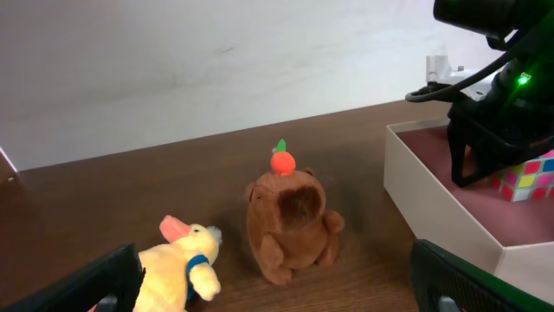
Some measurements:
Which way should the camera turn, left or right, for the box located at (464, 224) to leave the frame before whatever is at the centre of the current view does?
Left.

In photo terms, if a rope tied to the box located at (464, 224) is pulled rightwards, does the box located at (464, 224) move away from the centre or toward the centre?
Away from the centre.

